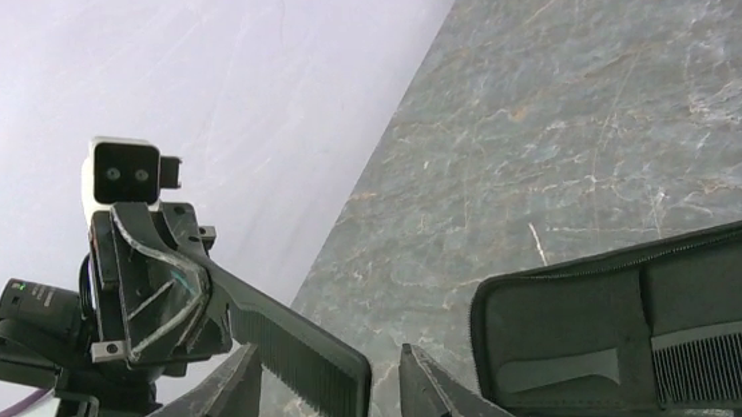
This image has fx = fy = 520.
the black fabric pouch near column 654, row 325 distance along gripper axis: 8 centimeters
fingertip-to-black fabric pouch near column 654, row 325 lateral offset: right by 17 centimeters
